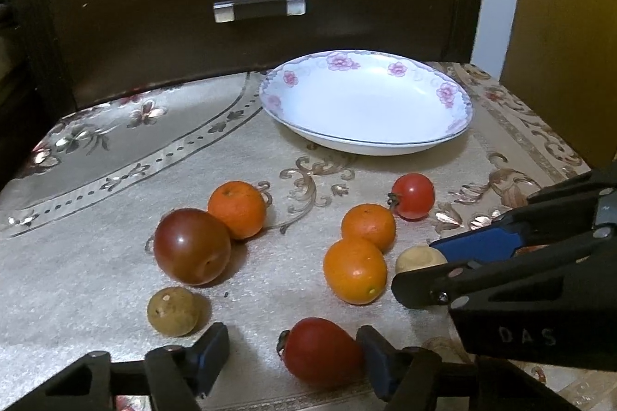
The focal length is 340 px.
Q: A vertical partition drawn in the image halfway between the cherry tomato located at (x=412, y=192) and the small tan-brown round fruit located at (x=174, y=306) splits the picture in two. Which part holds the small tan-brown round fruit located at (x=174, y=306): left or right?
A. left
B. right
A: A.
Q: If the wrist camera rolled 180 degrees about its lens axis, on which side of the small tan-brown round fruit located at (x=174, y=306) would the dark red tomato located at (x=320, y=354) appear, right or left?
A. right
B. left
A: B.
